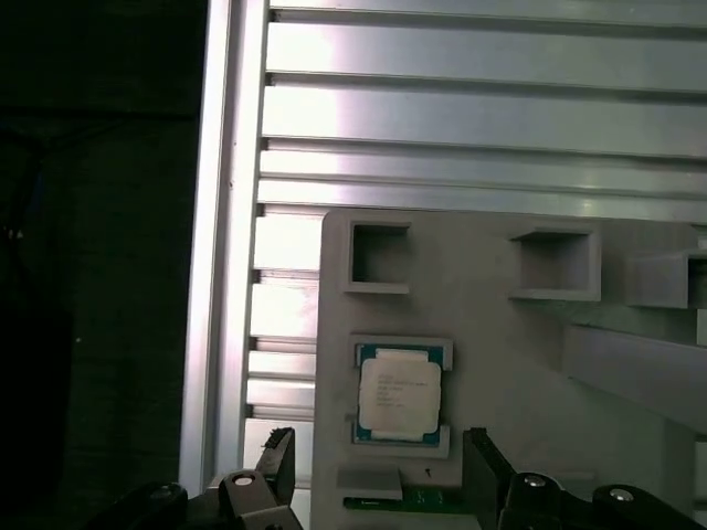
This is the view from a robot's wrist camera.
between pixel (x=559, y=512) and the cpu at pixel (x=400, y=391) which is further from camera
the cpu at pixel (x=400, y=391)
Find the distance between the cpu at pixel (x=400, y=391) and pixel (x=667, y=462).
Estimated: 6.4 inches.
Say which is nearer to the lens: pixel (x=667, y=462) or pixel (x=481, y=484).
Pixel (x=481, y=484) is closer to the camera.
what depth is pixel (x=128, y=165) at
Around 43.9 inches.
In this picture, how far from the camera is pixel (x=579, y=31)?
About 10.2 inches.
the depth at pixel (x=556, y=45)?
The depth is 10.2 inches.
How far is pixel (x=213, y=373) from me, looking through this camera?
It's 10.3 inches away.
